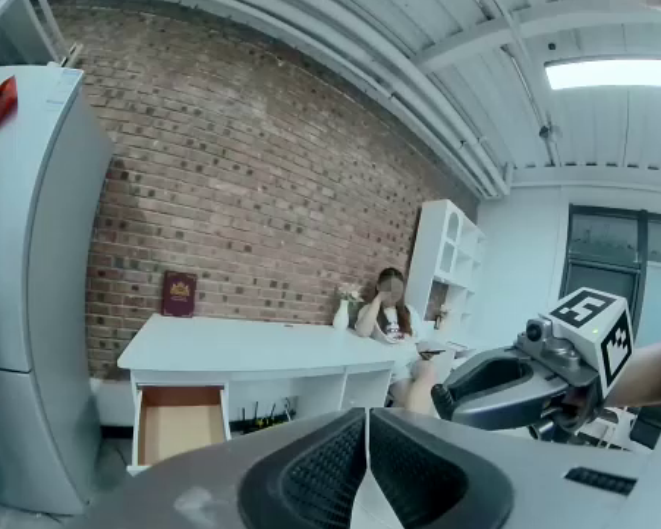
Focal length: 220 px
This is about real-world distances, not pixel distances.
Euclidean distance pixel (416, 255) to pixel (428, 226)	27 centimetres
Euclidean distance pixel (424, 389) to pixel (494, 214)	246 centimetres
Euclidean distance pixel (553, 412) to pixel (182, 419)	96 centimetres
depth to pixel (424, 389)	95 centimetres
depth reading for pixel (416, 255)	178 centimetres
